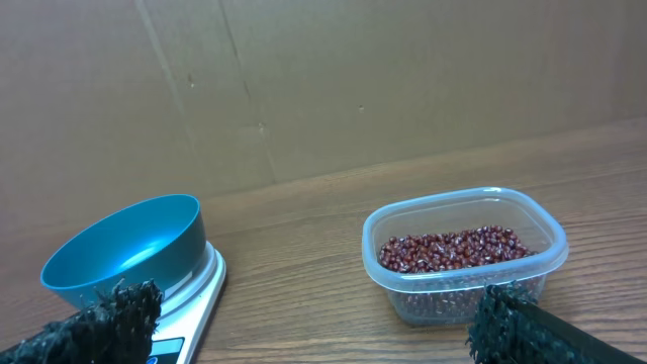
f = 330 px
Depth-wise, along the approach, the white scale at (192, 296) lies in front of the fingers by 0.200 m.
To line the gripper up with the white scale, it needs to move 0.142 m to the left.
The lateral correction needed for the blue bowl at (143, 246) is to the left.
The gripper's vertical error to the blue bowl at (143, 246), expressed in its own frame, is 0.189 m down.
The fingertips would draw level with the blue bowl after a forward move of 0.285 m.
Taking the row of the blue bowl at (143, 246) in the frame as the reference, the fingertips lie below it.
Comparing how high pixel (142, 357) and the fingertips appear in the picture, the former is lower.
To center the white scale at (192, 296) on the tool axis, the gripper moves 0.142 m to the left and 0.193 m down.
